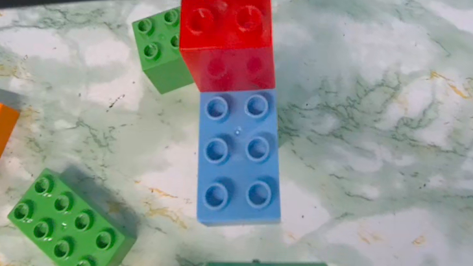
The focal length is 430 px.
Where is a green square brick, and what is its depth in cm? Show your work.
Location: (157, 28)
Opposite edges: (155, 15), (169, 90)
Size in pixels = sqrt((169 - 155)^2 + (90 - 15)^2) = 76 px
Physical size: about 4.5 cm
Depth = focal length * physical size / size in pixels = 430 * 4.5 / 76 = 25.5 cm
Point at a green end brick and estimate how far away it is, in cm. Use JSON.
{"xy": [84, 242], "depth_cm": 23.1}
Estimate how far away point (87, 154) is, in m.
0.268
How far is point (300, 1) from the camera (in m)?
0.298
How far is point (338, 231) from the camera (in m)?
0.245
